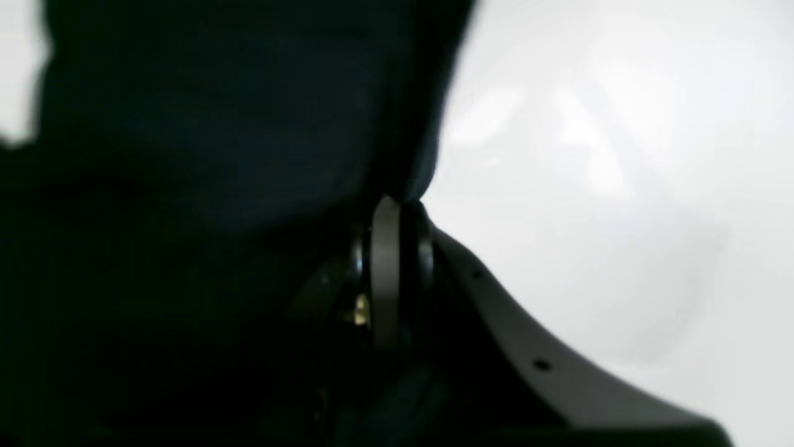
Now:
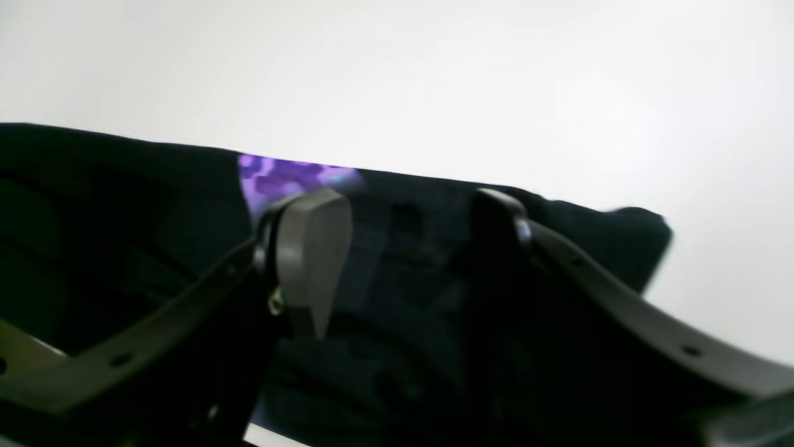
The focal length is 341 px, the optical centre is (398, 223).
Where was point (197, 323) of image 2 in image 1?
on the gripper
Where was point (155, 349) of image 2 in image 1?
on the gripper
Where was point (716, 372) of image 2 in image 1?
on the gripper
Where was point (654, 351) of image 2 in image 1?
on the gripper
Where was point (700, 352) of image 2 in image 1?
on the gripper
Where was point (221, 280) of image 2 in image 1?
on the gripper
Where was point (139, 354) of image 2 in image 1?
on the gripper
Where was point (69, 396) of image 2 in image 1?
on the gripper
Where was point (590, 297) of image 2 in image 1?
on the gripper
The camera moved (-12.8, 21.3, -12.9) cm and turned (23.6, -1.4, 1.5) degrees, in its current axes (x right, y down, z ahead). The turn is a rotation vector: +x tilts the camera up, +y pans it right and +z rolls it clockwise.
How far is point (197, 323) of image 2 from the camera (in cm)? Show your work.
Same point in image 1: it moves with the camera, so can't triangulate
Depth ~ 6.2 cm
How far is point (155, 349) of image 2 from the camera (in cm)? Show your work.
Same point in image 1: it moves with the camera, so can't triangulate
Depth ~ 5.5 cm
